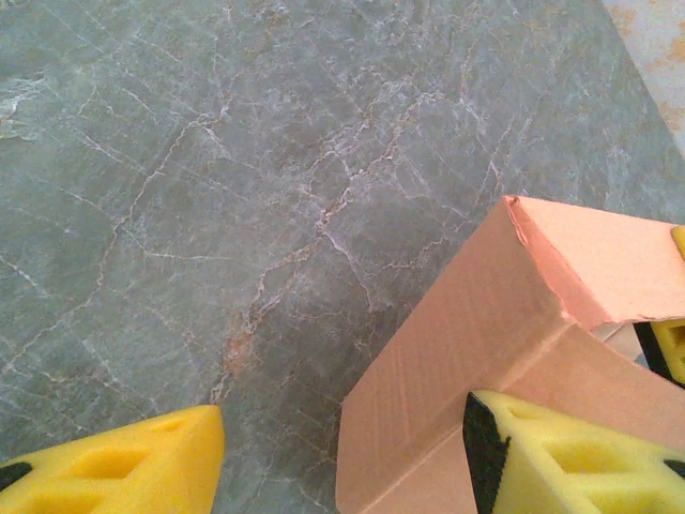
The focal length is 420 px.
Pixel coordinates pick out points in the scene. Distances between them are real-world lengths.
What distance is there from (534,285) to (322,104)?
5.64 inches

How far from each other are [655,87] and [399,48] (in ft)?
1.64

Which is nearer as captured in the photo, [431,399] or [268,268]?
[431,399]

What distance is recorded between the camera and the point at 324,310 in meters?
0.17

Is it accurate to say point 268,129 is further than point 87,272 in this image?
Yes

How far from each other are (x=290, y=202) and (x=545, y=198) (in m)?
0.20

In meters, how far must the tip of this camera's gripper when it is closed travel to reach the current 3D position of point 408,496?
0.04

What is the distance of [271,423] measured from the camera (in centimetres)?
14.7

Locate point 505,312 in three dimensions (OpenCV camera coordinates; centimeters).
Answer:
(3.8, 1.2, 9.4)

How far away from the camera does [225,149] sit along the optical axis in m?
0.17

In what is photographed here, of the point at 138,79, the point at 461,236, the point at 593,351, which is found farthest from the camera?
the point at 461,236

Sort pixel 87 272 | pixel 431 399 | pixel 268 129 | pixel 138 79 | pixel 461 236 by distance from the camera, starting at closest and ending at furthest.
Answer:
pixel 431 399 → pixel 87 272 → pixel 138 79 → pixel 268 129 → pixel 461 236

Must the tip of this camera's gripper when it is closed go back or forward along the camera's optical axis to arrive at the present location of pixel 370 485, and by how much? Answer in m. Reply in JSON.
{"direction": "forward", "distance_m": 0.028}

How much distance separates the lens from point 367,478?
0.12m

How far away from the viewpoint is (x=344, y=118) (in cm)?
20.4

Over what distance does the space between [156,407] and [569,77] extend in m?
0.41

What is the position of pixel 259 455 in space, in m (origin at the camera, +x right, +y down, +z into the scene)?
(-0.026, 0.067, 0.142)

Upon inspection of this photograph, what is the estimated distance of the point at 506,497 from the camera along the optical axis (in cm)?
7.1

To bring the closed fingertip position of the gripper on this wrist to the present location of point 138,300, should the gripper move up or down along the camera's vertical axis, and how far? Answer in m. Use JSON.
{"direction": "up", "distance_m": 0.021}

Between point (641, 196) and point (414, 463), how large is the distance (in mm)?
398

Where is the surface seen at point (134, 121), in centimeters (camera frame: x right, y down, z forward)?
(-7.2, -4.8, 14.8)

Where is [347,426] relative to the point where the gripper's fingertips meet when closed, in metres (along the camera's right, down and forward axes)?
(0.002, 0.026, 0.058)

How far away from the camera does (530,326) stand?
0.278 feet

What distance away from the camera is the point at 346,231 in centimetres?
18.7

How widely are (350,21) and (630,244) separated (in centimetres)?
17.8

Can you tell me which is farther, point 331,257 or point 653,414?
point 331,257

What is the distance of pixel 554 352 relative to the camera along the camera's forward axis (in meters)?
0.08
